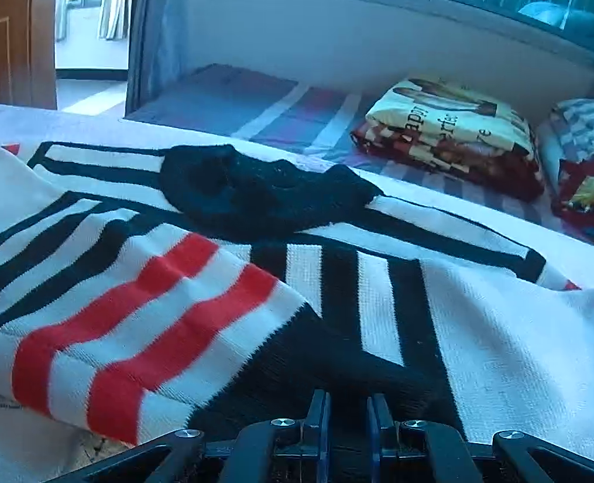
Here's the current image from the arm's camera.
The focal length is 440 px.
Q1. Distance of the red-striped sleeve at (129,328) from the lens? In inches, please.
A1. 7in

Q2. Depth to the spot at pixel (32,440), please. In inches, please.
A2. 5in

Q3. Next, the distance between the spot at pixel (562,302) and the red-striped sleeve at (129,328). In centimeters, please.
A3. 24cm

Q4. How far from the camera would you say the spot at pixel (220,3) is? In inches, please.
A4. 63in

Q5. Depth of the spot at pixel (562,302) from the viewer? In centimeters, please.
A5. 22cm

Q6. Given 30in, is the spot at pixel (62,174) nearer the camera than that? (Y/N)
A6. Y

